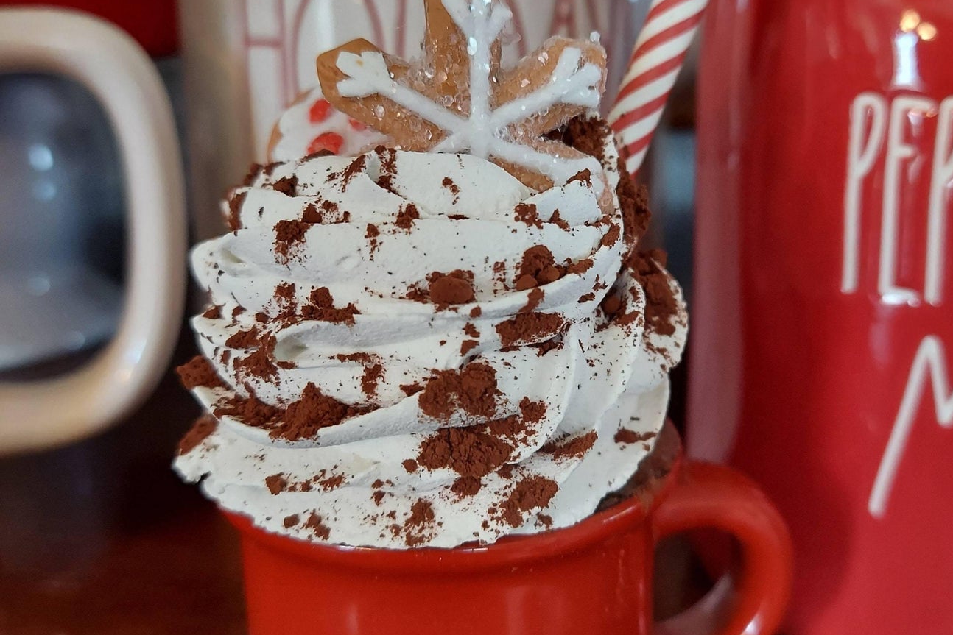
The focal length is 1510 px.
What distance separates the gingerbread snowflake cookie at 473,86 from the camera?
About 19.3 cm from the camera.

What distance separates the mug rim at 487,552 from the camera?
About 17.5 cm from the camera.

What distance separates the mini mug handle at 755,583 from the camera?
About 20.4 cm from the camera.

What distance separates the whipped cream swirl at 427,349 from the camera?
About 18.0 cm from the camera.

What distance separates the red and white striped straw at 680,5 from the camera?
About 22.4 cm from the camera.

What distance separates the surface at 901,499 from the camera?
About 22.1 cm from the camera.

